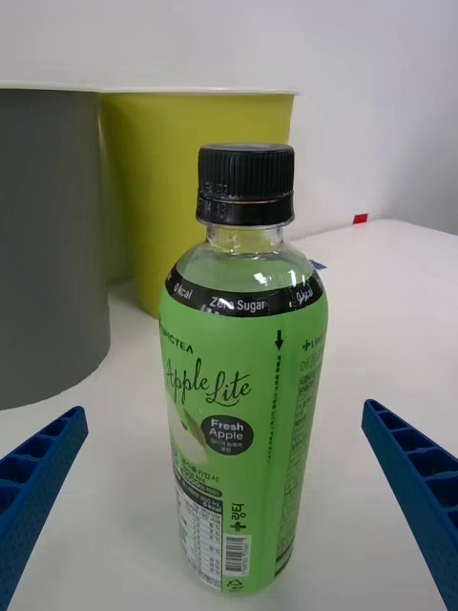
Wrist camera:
the bottle at pixel [243, 400] depth estimate:
12.3 cm.
deeper object, the point at [368, 450] vs the point at [323, 261]:
The point at [323, 261].
depth reading for the point at [249, 219]:
11.2 cm.
the point at [243, 511] camera depth:
15.2 cm.
3D distance between the bottle at pixel [243, 400] and the point at [323, 261]:
49.8 cm.
